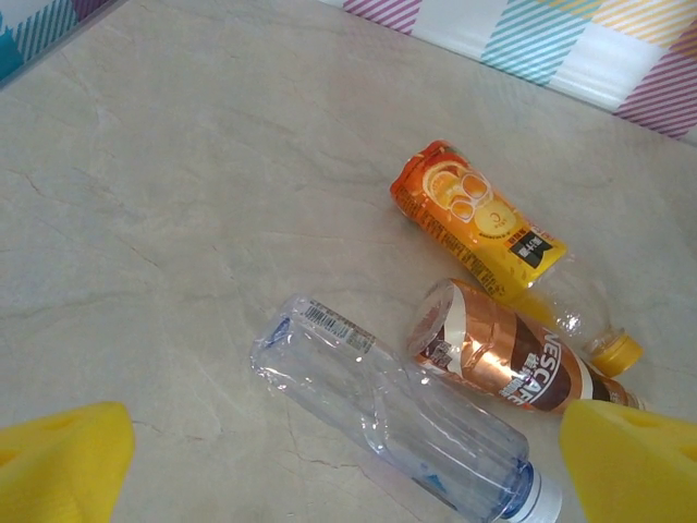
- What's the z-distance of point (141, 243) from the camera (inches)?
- 11.8in, roughly.
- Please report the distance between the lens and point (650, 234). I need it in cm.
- It's about 40.6cm away.
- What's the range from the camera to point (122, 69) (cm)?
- About 38.7cm.
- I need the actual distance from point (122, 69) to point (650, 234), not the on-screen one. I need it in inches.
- I'd say 20.4in.
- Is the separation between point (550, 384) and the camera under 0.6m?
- Yes.
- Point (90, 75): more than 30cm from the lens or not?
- Yes.
